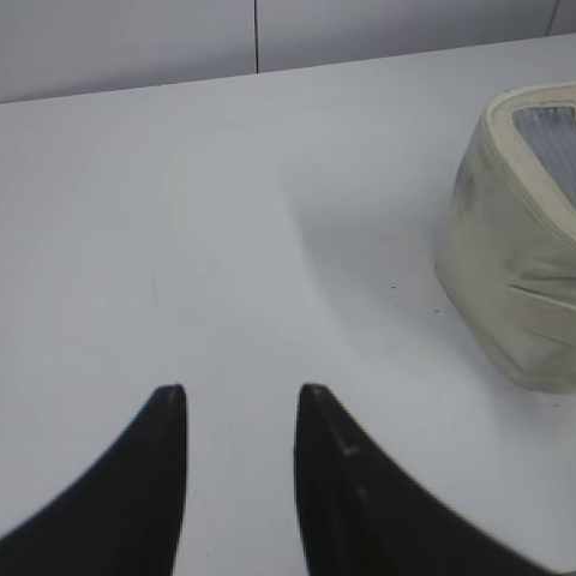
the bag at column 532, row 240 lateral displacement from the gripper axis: right by 16 centimeters
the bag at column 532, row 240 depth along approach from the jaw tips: 21 centimeters
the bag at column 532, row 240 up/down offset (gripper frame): down by 3 centimeters
